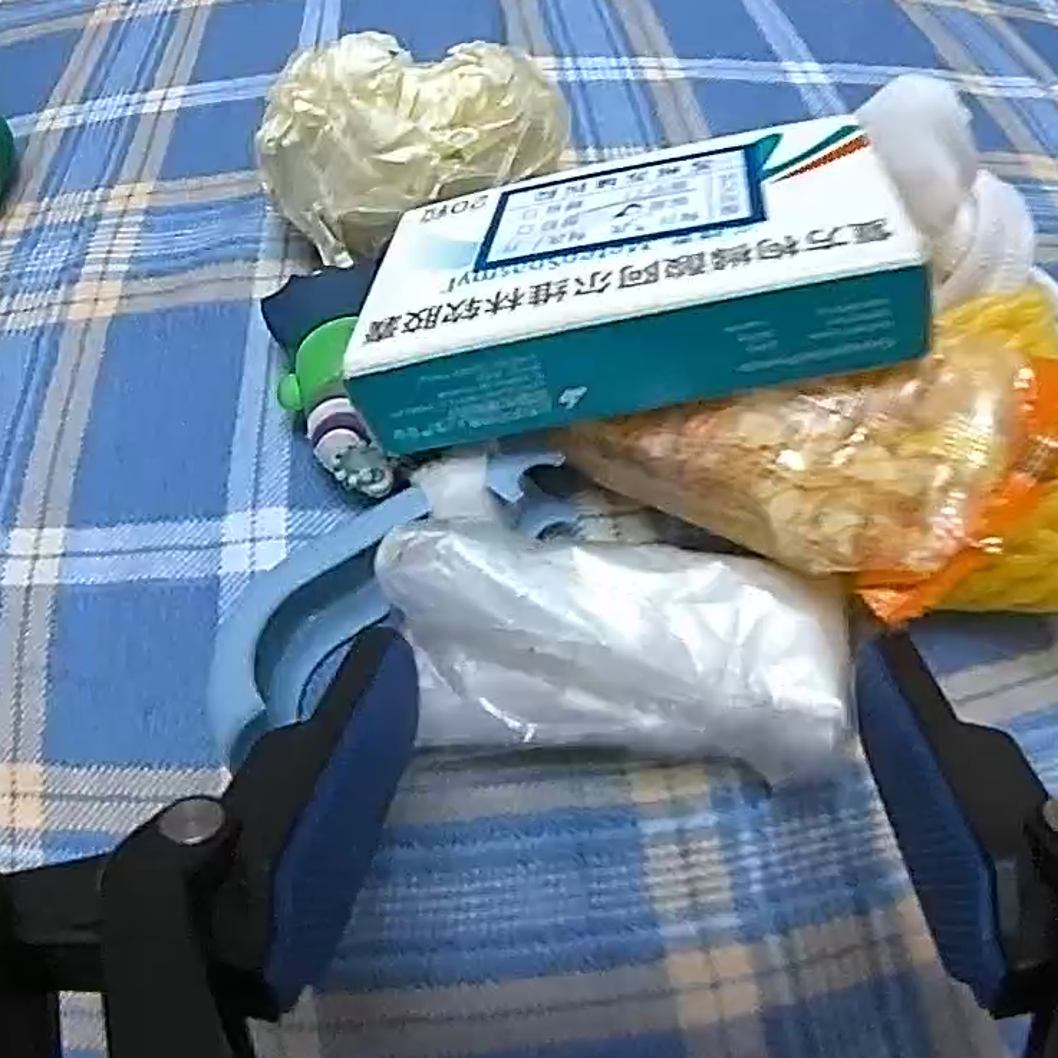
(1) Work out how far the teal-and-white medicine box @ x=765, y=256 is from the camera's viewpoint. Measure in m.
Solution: 0.124 m.
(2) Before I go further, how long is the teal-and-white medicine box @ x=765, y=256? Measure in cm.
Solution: 8.7 cm.
